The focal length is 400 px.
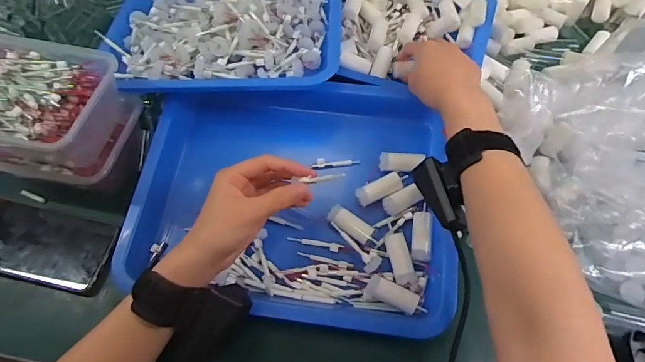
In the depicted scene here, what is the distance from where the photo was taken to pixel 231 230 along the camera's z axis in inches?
13.10

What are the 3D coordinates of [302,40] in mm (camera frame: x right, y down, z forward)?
(-24, -166, 474)

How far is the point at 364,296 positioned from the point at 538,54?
409 mm

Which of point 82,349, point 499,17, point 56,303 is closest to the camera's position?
point 82,349

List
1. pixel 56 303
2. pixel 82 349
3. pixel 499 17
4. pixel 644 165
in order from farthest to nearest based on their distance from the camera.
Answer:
1. pixel 499 17
2. pixel 644 165
3. pixel 56 303
4. pixel 82 349

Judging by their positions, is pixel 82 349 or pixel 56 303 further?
pixel 56 303

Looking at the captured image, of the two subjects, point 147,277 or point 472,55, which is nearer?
point 147,277

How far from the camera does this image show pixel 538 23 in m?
0.57

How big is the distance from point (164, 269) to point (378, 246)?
8.10 inches

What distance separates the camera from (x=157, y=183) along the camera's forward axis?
434 mm

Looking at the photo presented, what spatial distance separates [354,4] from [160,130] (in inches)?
11.46

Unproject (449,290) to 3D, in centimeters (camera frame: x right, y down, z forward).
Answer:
(11.8, 10.2, 37.5)

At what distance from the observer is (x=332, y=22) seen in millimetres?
478

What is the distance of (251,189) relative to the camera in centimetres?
37.5

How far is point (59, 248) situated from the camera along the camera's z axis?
417 millimetres

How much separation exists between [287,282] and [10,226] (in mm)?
298

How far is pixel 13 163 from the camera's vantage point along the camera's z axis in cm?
41.9

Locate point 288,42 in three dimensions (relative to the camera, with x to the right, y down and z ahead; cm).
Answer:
(-4.0, -16.2, 47.2)

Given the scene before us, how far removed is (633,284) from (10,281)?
628mm

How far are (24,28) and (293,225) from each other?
0.50 m

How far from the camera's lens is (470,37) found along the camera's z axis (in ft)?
1.73

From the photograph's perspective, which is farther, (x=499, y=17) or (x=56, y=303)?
(x=499, y=17)

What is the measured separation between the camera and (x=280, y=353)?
0.39m
